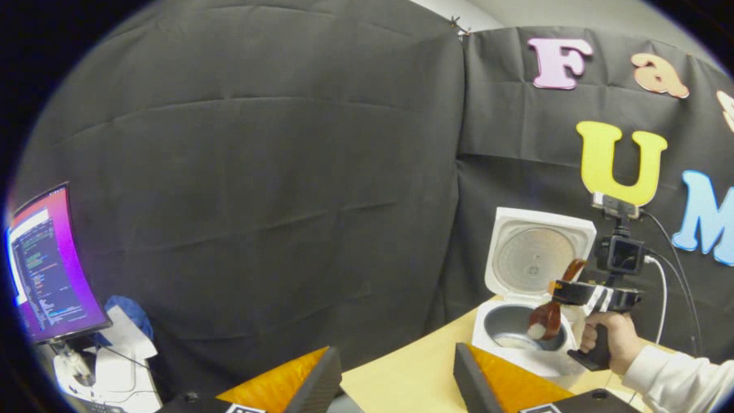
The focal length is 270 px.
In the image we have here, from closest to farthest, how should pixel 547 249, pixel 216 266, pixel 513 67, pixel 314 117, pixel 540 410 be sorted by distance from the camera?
pixel 540 410 → pixel 547 249 → pixel 216 266 → pixel 314 117 → pixel 513 67

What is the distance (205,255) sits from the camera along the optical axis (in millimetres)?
619

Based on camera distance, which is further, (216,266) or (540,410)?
(216,266)

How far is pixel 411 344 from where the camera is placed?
25.14 inches

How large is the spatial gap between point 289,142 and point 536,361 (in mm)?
854

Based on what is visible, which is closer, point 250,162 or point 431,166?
point 250,162

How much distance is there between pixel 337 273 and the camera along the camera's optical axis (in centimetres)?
90.1

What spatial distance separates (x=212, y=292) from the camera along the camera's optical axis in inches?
25.12

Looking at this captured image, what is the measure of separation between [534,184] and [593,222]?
0.999 ft

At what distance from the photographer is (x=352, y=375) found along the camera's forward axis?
1.706ft

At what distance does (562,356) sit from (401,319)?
0.85 m

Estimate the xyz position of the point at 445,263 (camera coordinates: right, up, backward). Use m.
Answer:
(0.401, -0.326, -1.259)

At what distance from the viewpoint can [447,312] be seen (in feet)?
4.04

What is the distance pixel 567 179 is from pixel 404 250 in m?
0.75

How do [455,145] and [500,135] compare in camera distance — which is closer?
[500,135]

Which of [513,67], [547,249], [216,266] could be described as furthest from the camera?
[513,67]

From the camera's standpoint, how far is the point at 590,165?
680 mm

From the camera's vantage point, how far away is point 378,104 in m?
0.89

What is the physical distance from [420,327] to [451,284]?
30.3 cm

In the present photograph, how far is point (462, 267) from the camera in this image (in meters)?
1.19

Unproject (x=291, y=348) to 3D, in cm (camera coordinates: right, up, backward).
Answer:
(-30.4, -58.9, -81.1)

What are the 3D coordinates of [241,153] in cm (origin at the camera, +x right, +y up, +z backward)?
(-34.4, 17.4, -64.4)

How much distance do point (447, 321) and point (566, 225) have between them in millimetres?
1027
